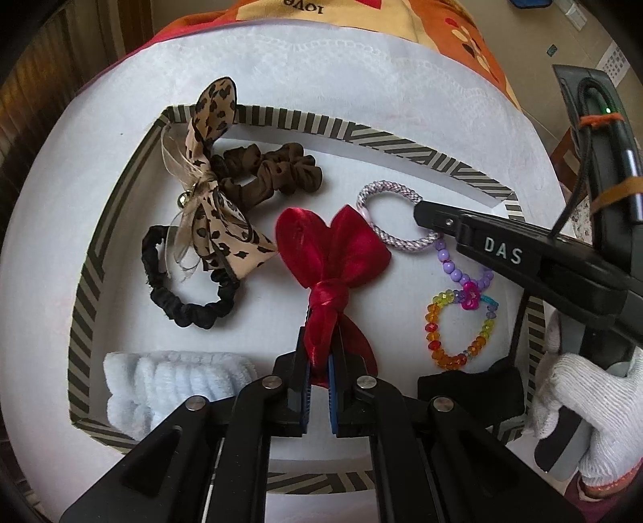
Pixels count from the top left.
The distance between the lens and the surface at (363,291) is 16 centimetres.
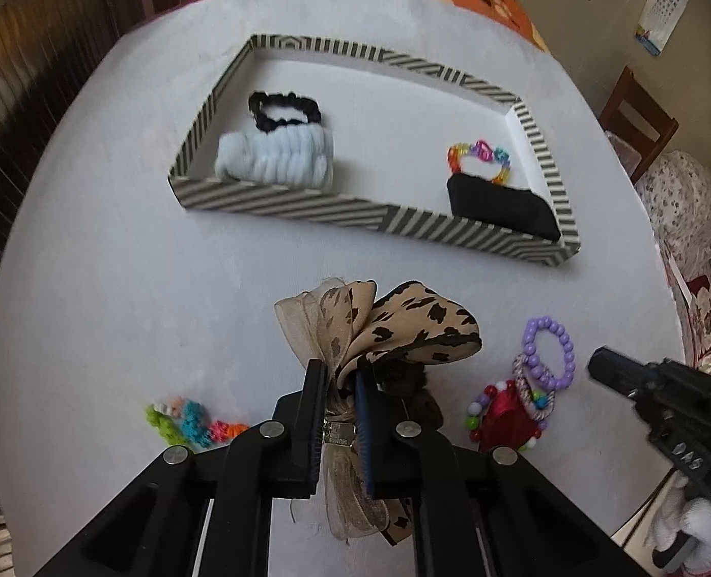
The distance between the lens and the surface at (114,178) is 20 centimetres.
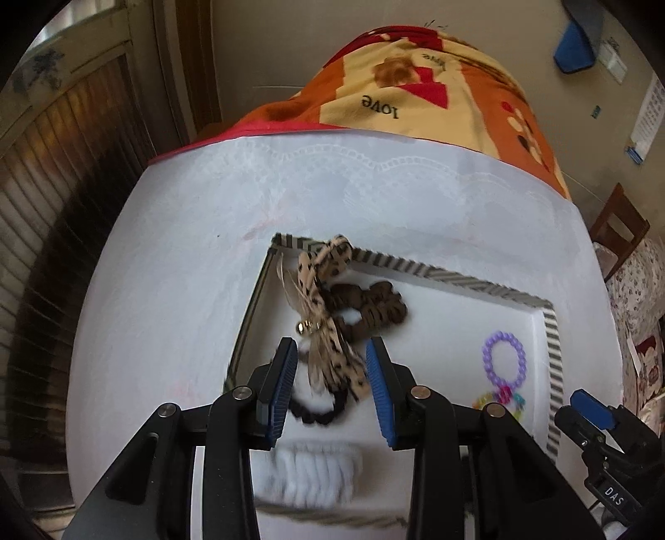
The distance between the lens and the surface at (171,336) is 20 centimetres.
